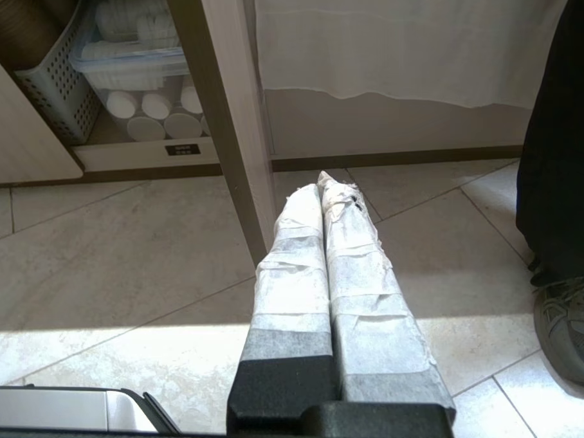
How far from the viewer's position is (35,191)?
3.119 ft

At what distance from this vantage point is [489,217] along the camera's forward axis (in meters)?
0.819

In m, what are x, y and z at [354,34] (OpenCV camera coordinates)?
(0.095, -0.280, 0.624)

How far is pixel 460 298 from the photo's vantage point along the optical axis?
72.9cm

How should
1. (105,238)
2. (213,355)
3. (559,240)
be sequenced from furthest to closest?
(105,238) > (213,355) > (559,240)

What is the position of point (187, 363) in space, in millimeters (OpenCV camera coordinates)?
(-179, 248, 709)

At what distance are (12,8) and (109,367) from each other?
2.169 feet

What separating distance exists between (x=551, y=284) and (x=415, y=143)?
36.9 centimetres

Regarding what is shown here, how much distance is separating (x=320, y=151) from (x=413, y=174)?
209 mm

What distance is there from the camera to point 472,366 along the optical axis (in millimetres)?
663

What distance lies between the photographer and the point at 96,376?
707mm

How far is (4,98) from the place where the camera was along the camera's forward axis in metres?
0.709

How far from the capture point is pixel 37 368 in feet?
2.369

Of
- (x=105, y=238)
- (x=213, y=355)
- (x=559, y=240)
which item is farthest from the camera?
(x=105, y=238)

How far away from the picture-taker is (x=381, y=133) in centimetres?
84.6

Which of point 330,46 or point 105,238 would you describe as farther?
point 105,238

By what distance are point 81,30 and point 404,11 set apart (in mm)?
591

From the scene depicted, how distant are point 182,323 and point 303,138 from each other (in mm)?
433

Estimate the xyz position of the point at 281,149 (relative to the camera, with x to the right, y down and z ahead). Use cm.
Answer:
(-2.3, -14.9, 88.3)

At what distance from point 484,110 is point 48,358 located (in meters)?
0.931

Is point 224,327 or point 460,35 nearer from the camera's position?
point 460,35

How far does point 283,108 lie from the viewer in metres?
0.790
